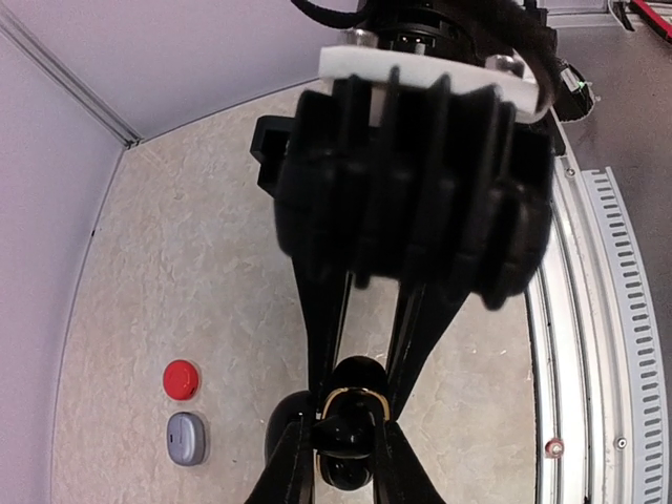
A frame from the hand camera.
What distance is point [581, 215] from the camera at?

Point [581, 215] lies at roughly 32.1 cm from the camera.

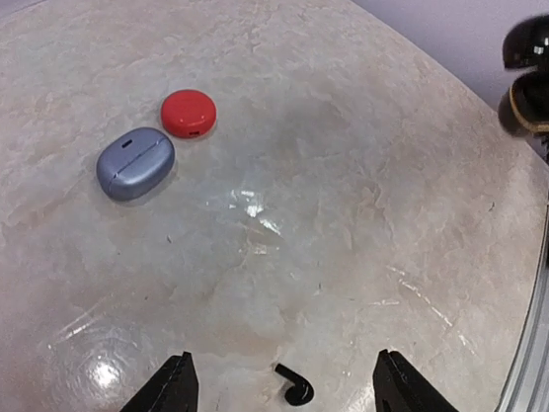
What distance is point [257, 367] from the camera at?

Point [257, 367] lies at roughly 20.8 cm from the camera.

